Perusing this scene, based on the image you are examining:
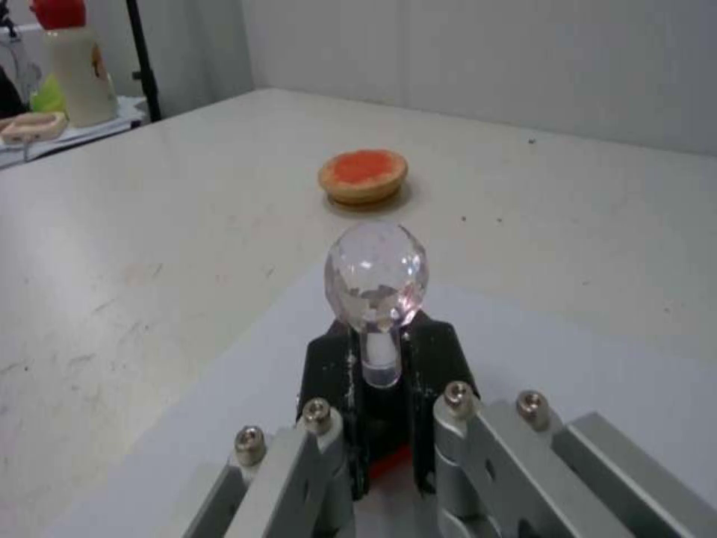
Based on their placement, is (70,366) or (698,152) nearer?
(70,366)

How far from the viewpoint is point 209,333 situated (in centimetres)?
18.5

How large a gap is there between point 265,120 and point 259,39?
20.1cm

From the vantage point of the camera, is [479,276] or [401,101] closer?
[479,276]

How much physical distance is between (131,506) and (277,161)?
0.859ft

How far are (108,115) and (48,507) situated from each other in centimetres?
84.6

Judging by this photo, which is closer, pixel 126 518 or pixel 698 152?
pixel 126 518

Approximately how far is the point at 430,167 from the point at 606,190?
0.121 meters

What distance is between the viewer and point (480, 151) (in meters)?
0.303

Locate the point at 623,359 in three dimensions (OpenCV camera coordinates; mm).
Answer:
(104, 26, 142)

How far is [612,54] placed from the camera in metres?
0.264

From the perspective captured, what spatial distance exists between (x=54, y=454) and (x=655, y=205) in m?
0.319

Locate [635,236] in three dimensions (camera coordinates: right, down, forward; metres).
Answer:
(0.151, -0.015, 0.196)

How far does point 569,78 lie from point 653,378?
0.221m

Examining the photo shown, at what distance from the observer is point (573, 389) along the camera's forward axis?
5.32 inches

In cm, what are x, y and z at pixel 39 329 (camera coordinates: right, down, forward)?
(-18.3, 2.5, 20.5)

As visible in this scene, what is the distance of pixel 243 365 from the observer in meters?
0.166

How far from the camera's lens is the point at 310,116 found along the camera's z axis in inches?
17.40

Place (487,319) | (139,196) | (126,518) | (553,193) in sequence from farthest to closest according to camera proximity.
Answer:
(139,196) > (553,193) > (487,319) > (126,518)

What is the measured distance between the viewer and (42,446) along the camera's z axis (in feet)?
0.483

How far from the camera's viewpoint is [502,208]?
0.233 m

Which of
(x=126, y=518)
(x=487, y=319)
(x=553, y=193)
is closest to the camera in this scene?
(x=126, y=518)

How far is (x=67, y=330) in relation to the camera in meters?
0.201
